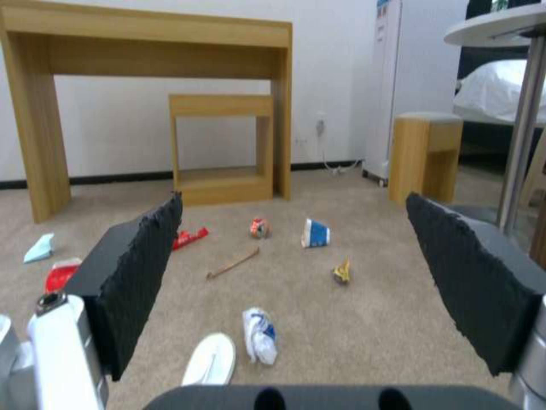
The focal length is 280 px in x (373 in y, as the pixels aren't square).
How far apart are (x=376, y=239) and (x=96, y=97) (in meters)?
1.945

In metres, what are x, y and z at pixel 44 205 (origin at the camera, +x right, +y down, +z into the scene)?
(-1.190, 0.003, 1.397)

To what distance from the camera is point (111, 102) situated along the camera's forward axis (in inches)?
75.28

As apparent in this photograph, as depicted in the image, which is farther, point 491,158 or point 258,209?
point 491,158

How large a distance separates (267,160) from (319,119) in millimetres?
882

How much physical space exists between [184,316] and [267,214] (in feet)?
2.486

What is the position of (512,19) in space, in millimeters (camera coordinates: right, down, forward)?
(943, -551, 1069)

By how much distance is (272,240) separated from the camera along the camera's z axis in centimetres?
123.5

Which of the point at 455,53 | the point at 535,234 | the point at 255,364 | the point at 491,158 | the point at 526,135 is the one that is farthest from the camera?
the point at 491,158

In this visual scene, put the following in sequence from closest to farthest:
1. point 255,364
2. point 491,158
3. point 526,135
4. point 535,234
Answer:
point 255,364 → point 535,234 → point 526,135 → point 491,158

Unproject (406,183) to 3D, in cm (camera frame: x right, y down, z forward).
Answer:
(79.6, -9.7, 162.7)

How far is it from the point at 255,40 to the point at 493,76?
7.079 feet

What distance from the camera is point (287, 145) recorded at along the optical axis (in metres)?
1.634

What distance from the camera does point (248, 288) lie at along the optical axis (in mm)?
929

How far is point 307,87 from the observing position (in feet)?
7.491

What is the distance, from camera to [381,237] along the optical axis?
127.9 centimetres

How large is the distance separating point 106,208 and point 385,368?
155.0 centimetres

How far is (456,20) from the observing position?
6.031 ft

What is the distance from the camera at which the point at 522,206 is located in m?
1.703

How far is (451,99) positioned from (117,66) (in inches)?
88.19

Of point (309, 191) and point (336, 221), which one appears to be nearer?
point (336, 221)

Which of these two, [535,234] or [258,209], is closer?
[535,234]

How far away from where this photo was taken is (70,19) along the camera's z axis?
4.111ft
